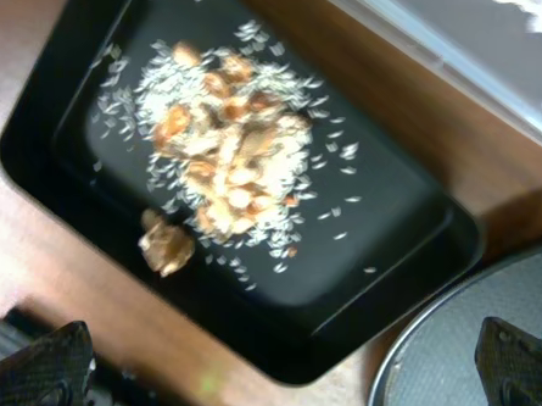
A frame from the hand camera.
**Question:** From the wrist camera view, how far is the shallow black tray @ (44, 126) from the fingertips?
**Answer:** About 256 mm.

